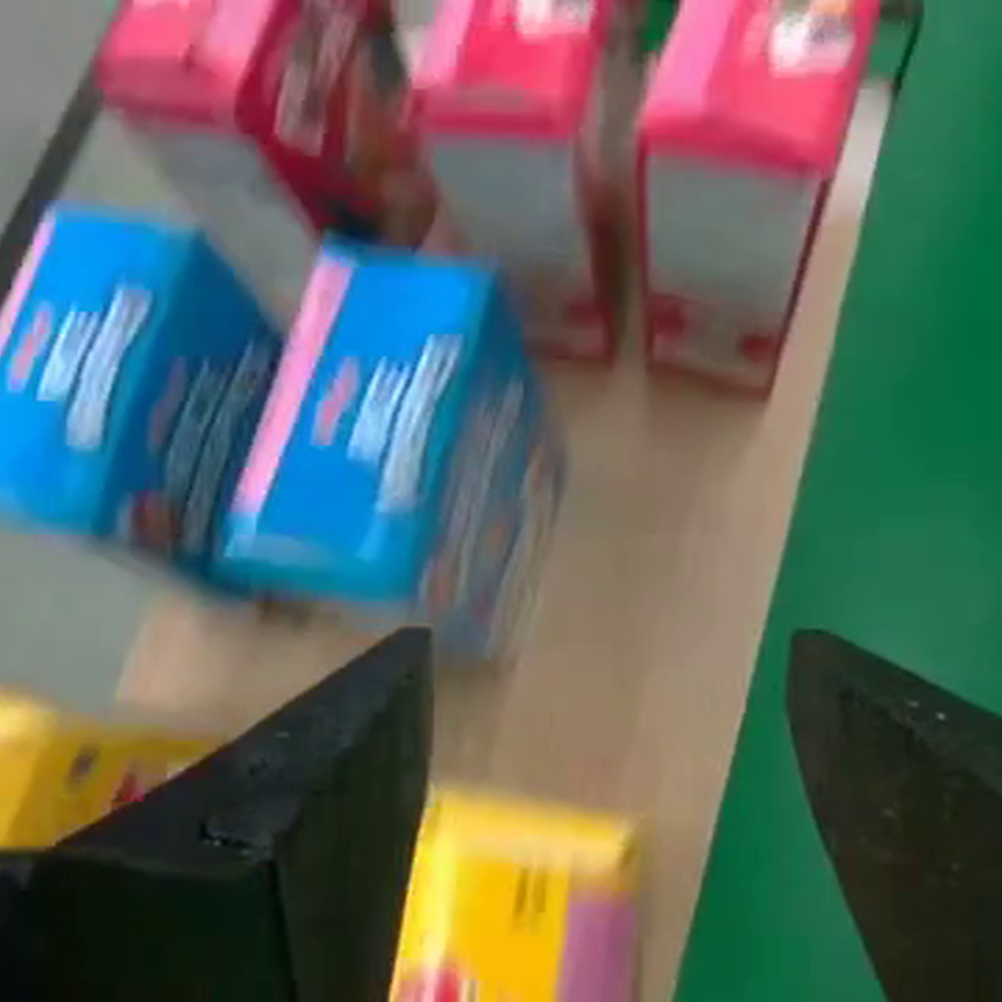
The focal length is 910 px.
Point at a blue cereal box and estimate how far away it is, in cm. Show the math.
Pixel: (396, 499)
Endpoints: (361, 609), (474, 265)
Span in the image = sqrt((474 - 361)**2 + (609 - 265)**2) = 362 px
Physical span ~ 7.2 cm
Depth = focal length * physical span / span in the image = 910 * 7.2 / 362 = 18.1 cm
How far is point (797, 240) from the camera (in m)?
0.205
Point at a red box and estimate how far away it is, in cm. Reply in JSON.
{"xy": [254, 84], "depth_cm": 21.4}
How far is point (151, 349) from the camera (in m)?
0.191
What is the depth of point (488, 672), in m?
0.281
